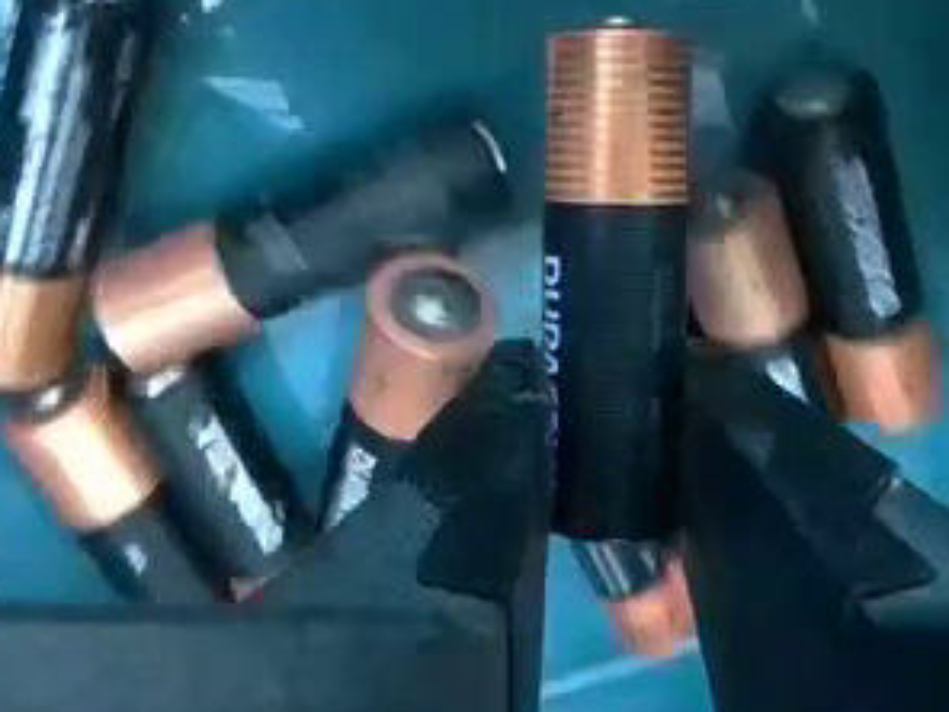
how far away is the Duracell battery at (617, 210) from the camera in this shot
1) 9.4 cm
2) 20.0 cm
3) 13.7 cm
1)

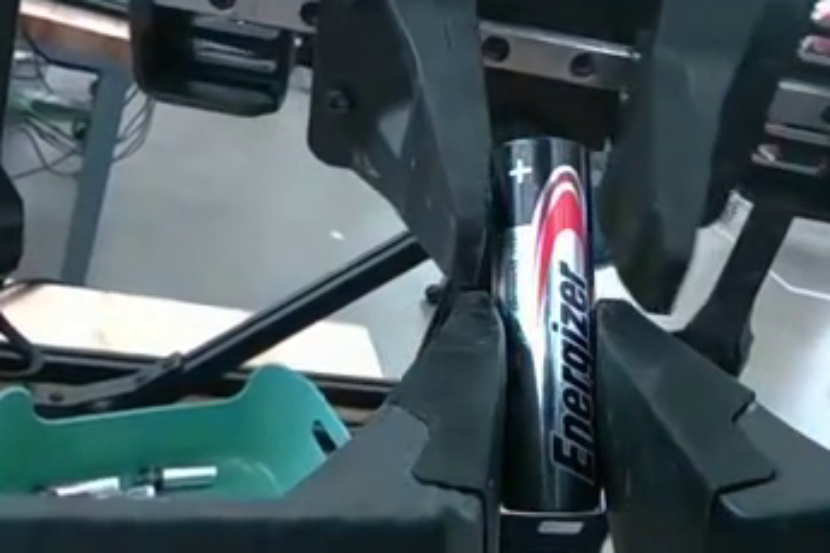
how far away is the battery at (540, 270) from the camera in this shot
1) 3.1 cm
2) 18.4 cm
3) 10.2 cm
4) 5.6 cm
3)

